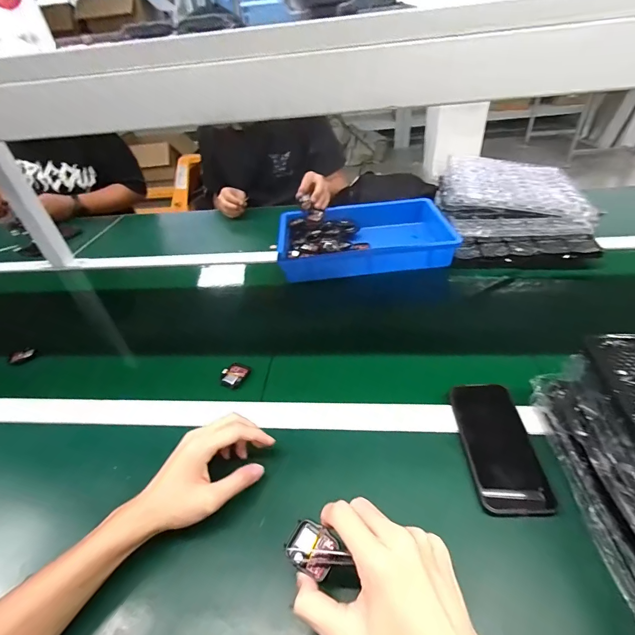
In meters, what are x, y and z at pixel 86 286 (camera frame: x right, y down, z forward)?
(-0.617, -0.082, 0.935)

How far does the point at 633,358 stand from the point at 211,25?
0.516m

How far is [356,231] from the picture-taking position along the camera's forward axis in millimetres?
844

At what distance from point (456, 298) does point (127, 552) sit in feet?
2.504

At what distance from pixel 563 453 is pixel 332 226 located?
634mm

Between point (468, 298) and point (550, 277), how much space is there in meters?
0.168

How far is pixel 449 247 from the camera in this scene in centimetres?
70.4

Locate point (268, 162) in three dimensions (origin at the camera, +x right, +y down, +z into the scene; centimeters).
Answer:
(-16.2, -51.6, 116.3)

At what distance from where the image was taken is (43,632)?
0.314 meters

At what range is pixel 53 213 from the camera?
110.7 centimetres

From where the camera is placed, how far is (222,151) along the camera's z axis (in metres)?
1.059

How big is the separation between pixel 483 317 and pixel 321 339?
46.3cm

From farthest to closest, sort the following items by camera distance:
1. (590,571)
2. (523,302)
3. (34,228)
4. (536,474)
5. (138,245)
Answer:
(138,245) → (523,302) → (34,228) → (536,474) → (590,571)

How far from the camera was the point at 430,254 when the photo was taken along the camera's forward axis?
2.303ft

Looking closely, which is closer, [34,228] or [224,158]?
[34,228]

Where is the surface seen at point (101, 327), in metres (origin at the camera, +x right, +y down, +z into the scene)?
(-0.676, 0.031, 1.096)

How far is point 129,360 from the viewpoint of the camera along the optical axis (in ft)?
2.849

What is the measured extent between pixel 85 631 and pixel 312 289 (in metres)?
0.813

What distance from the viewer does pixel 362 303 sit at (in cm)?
99.0

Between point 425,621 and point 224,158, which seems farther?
point 224,158

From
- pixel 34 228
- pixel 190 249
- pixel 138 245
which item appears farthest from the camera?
pixel 190 249

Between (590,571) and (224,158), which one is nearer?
(590,571)

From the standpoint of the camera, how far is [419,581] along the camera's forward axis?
10.09 inches
